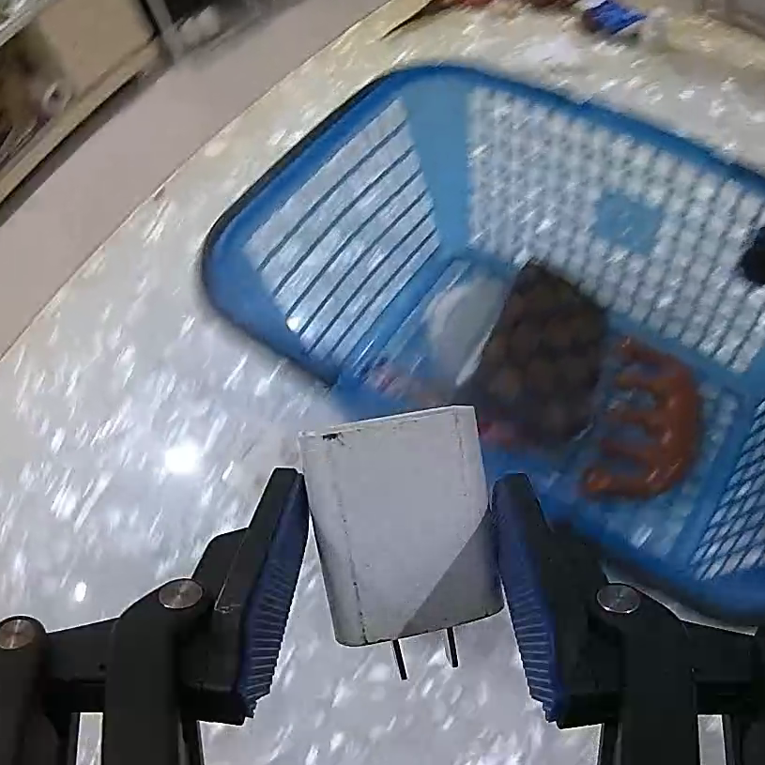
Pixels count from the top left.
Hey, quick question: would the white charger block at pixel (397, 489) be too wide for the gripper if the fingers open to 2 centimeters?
yes
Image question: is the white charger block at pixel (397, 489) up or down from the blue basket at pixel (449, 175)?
down
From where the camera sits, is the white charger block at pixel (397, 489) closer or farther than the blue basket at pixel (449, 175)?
closer
